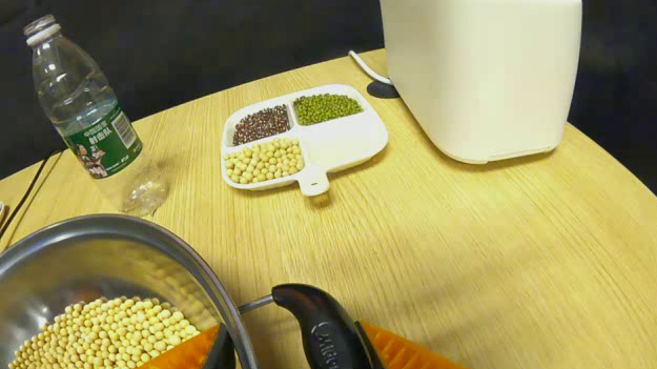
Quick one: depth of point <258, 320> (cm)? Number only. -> 20.1
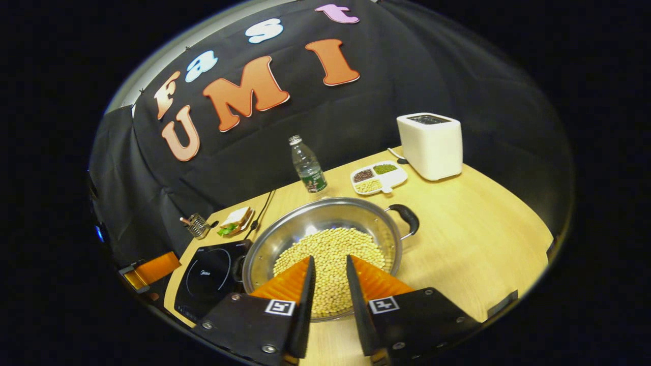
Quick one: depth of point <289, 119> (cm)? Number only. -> 59.1
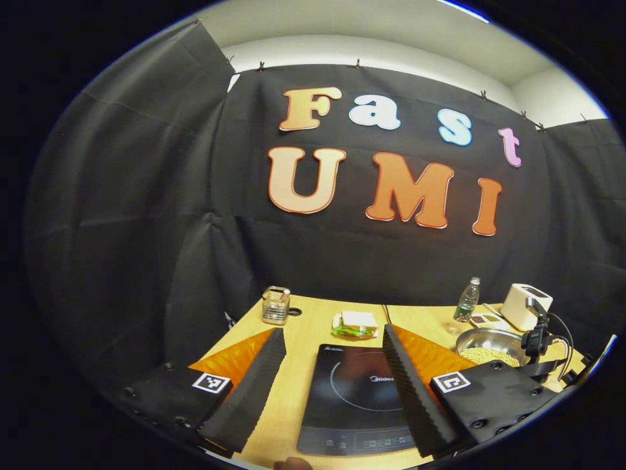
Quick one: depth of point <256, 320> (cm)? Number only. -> 56.9
